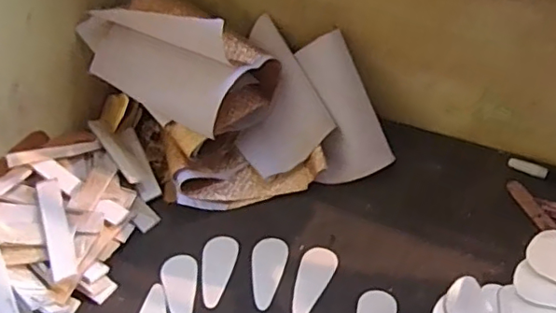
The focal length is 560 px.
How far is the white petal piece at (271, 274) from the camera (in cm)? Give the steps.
Opposite edges: (279, 239), (258, 310)
Physical size: about 6.6 cm
Apparent size = sqrt((279 - 258)^2 + (310 - 239)^2) = 74 px
Depth = focal length * physical size / apparent size = 560 * 6.6 / 74 = 49.9 cm
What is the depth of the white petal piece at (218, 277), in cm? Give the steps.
Opposite edges: (226, 236), (205, 307)
Physical size: about 6.7 cm
Apparent size = sqrt((226 - 205)^2 + (307 - 236)^2) = 74 px
Depth = focal length * physical size / apparent size = 560 * 6.7 / 74 = 50.7 cm
